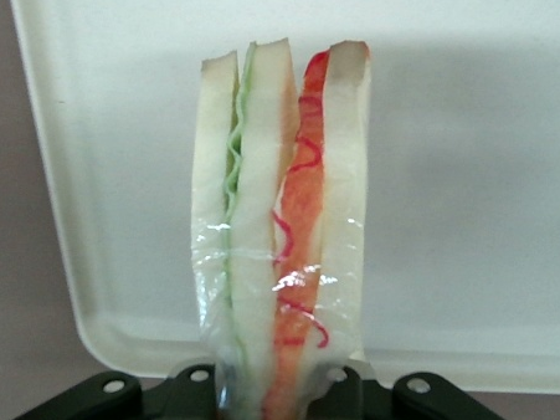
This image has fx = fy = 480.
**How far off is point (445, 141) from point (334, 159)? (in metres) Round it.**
roughly 0.12 m

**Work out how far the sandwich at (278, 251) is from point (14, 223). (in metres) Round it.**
roughly 0.21 m

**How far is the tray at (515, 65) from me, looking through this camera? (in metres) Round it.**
roughly 0.21 m

